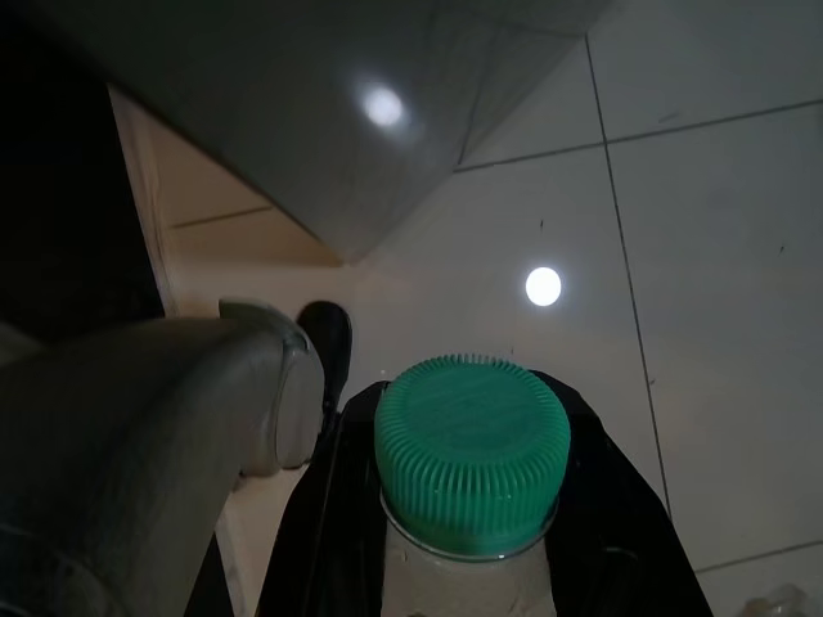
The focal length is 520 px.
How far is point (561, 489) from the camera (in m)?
0.07
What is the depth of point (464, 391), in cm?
7.7
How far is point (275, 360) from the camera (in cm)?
28.6
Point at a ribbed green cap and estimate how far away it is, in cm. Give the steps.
Location: (470, 429)
Endpoints: (472, 356), (472, 554)
Size in the image = 554 − 356 = 198 px
Actual size ≈ 2.9 cm
Distance = focal length × actual size ÷ size in the image = 520 × 2.9 ÷ 198 = 7.6 cm
